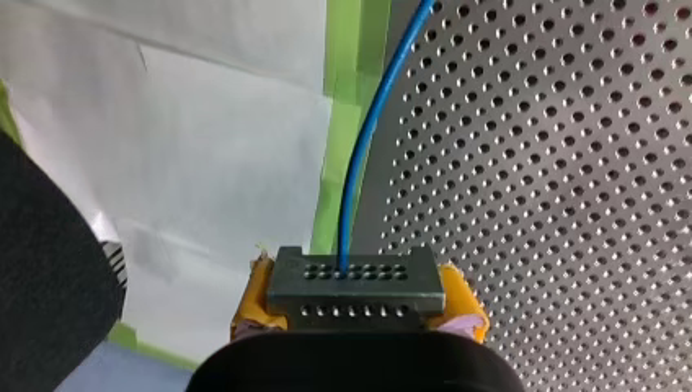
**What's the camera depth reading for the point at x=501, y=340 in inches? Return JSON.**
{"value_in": 20.0}

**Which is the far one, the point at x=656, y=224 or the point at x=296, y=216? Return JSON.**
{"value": "point at x=296, y=216"}

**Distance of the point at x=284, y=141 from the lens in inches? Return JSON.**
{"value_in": 18.3}

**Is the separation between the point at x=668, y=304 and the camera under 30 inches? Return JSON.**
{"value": true}

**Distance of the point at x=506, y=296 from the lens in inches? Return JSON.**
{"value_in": 18.8}

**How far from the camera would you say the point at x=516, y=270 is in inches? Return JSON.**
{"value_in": 18.0}

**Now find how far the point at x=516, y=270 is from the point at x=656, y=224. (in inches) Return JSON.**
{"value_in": 4.7}

